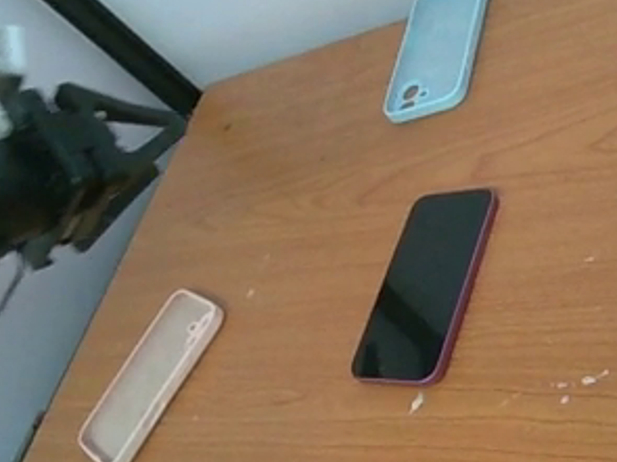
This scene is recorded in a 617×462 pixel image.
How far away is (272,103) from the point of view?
2.743ft

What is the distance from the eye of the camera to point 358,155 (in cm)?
68.5

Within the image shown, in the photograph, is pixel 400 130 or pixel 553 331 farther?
pixel 400 130

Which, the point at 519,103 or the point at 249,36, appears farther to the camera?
the point at 249,36

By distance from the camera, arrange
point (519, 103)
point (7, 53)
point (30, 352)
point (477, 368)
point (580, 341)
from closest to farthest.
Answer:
1. point (580, 341)
2. point (477, 368)
3. point (7, 53)
4. point (519, 103)
5. point (30, 352)

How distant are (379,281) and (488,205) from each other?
0.096 metres

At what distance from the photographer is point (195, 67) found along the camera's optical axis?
97.3 cm

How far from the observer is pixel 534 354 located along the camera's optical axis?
0.453 metres

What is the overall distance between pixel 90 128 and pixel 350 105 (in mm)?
303

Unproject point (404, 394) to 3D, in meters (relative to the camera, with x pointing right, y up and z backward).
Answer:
(0.060, -0.102, -0.504)

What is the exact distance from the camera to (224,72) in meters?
0.962

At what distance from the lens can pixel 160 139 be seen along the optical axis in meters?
0.526

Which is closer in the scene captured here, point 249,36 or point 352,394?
point 352,394

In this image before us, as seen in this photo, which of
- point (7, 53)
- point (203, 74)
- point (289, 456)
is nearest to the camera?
point (7, 53)

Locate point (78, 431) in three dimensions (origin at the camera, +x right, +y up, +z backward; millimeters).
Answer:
(-193, -172, -729)

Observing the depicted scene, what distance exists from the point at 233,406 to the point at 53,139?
0.243 meters

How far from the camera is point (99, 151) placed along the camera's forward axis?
477 mm

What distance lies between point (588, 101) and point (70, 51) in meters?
0.602

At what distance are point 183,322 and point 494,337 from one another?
0.311 m

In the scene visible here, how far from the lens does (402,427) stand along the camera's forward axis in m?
0.489

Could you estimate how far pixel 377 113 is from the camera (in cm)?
70.3

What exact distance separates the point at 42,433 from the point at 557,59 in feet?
1.793

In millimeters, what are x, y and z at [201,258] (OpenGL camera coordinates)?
(-92, -25, -758)
